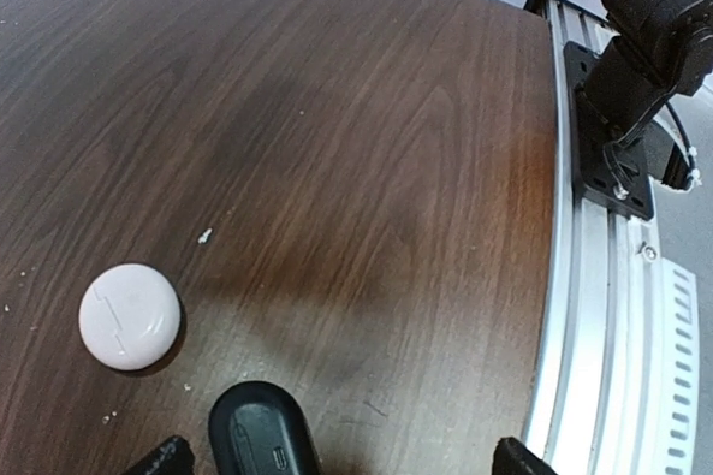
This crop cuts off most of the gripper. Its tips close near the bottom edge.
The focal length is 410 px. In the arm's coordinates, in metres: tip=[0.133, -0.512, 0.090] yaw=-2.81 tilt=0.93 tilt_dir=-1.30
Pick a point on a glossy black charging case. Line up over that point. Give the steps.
Glossy black charging case: pixel (268, 467)
Going straight down, the gripper lands at: (329, 462)
Error right in the picture ≈ -0.024 m
Error up in the picture ≈ -0.002 m
Picture right, in the arm's axes = (cos(yaw), sin(yaw)) = (cos(-2.81), sin(-2.81)) = (-0.946, -0.326)
Picture up, in the arm's axes = (-sin(yaw), cos(yaw)) = (0.326, -0.946)
Move = error right × picture right + error up × picture up = -0.024 × (-0.946, -0.326) + (-0.002) × (0.326, -0.946) = (0.022, 0.010) m
Goal = tip + move = (0.133, -0.512) + (0.022, 0.010) = (0.155, -0.502) m
Distance to move = √(0.022² + 0.010²) = 0.024 m
Lined up to begin with (within 0.02 m)? 0.024 ≥ 0.02, so no
